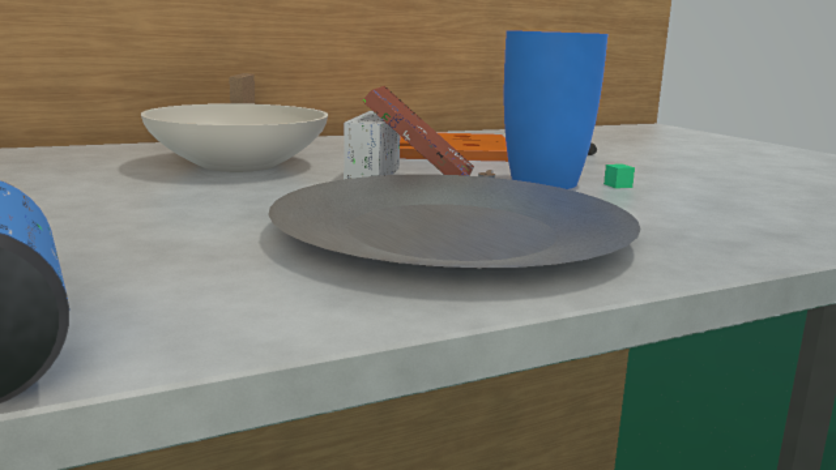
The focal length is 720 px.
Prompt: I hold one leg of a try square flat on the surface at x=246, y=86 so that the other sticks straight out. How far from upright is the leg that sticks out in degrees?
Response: 90 deg

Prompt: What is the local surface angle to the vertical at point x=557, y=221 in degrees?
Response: 74 deg

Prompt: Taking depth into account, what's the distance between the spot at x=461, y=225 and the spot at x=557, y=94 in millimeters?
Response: 192 millimetres

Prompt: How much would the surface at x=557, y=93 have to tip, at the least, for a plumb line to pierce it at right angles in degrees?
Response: 87 deg

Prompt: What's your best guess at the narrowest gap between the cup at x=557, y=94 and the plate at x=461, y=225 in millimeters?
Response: 53 millimetres

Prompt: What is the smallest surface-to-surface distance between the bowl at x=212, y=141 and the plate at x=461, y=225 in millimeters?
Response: 103 millimetres

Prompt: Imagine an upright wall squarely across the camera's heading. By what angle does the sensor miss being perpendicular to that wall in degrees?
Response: 74 deg

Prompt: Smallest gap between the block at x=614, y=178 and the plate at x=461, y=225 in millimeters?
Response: 118 millimetres

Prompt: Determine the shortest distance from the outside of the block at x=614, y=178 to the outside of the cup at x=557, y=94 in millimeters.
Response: 23 millimetres

